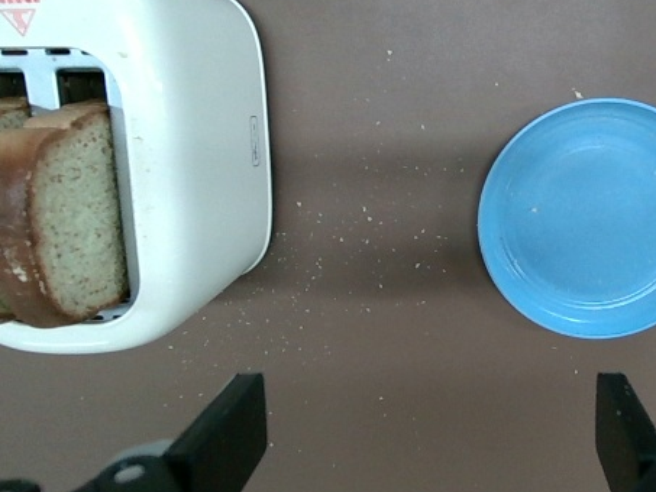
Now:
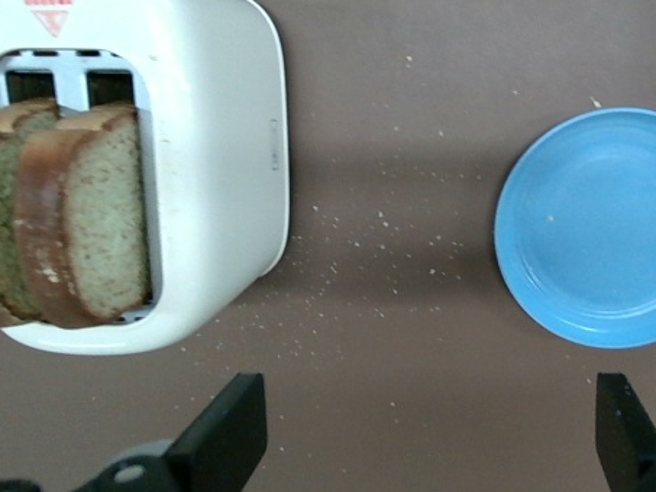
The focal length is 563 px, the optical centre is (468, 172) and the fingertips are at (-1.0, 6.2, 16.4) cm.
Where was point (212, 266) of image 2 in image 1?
[191, 264]
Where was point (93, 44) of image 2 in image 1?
[62, 42]
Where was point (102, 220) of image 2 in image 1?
[74, 219]
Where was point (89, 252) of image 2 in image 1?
[60, 251]
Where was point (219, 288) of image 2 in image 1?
[199, 285]
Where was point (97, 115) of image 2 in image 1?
[67, 113]
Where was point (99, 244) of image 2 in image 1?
[72, 242]
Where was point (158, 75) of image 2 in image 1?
[129, 73]
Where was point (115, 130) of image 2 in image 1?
[86, 129]
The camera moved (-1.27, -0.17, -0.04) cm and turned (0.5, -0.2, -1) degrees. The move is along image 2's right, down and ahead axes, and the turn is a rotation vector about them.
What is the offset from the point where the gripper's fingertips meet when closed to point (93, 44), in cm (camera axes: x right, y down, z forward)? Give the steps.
Match in image 1: (62, 42)
Lens distortion: small
With the camera's turn undone = (62, 42) rotated by (-0.5, 0.2, 1) degrees = (68, 40)
Disparity in x = 68 - 93 = -25 px
Pixels from centre = 68 - 468 = -400 px
Depth = (focal length * move right - pixels from centre * move ahead) / disparity = (563 * (-1.27) - (-400) * (-0.04)) / (-25) = (-715.01 - 16) / (-25) = -731.01 / (-25) = 29.2 cm
Right of the camera ~ -19.7 cm
Down from the camera ~ -6.7 cm
From the fingertips = (right, down, depth) - fingertips = (-19.7, -6.7, 29.2) - (-1.0, 6.2, 16.4) = (-18.7, -12.9, 12.8) cm
If I closed now, would that point be between the fingertips? no
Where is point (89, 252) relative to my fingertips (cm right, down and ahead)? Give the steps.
Match in image 1: (60, 251)
Lens distortion: small
With the camera's turn undone = (60, 251) rotated by (-0.5, 0.2, 1) degrees = (61, 249)
Disparity in x = 61 - 89 = -28 px
Pixels from centre = 61 - 468 = -407 px
Depth = (focal length * move right - pixels from centre * move ahead) / disparity = (563 * (-1.27) - (-407) * (-0.04)) / (-28) = (-715.01 - 16.28) / (-28) = -731.29 / (-28) = 26.1 cm
Right of the camera ~ -17.8 cm
Down from the camera ~ 3.8 cm
From the fingertips = (right, down, depth) - fingertips = (-17.8, 3.8, 26.1) - (-1.0, 6.2, 16.4) = (-16.8, -2.4, 9.7) cm
If I closed now, would that point be between the fingertips? no
